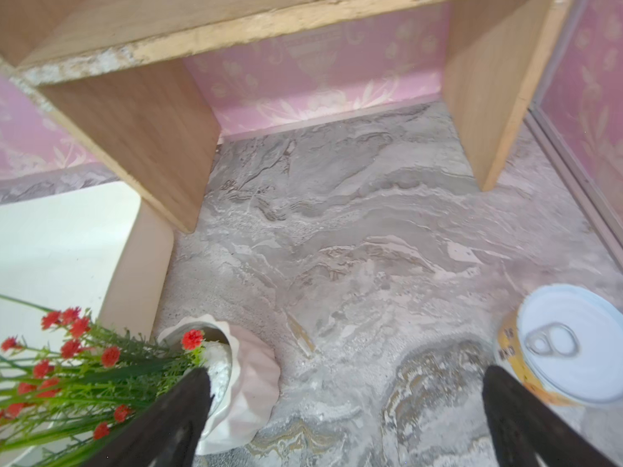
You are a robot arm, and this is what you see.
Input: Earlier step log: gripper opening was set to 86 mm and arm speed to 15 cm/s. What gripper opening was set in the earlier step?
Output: The gripper opening was set to 86 mm.
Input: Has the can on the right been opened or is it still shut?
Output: It is still shut.
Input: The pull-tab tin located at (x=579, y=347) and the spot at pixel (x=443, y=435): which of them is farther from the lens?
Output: spot at pixel (x=443, y=435)
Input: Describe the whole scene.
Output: A grey marbled surface holds a white pot with red artificial-looking flowers on the left and a can with a ring pull on the right. A wooden shelf-like structure stands at the back in front of pink patterned walls, and a white object is at the left edge. Two dark gripper tips show at the bottom.
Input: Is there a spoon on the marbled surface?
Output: No, there isn't.
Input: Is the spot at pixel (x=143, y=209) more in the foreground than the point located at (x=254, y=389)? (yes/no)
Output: no
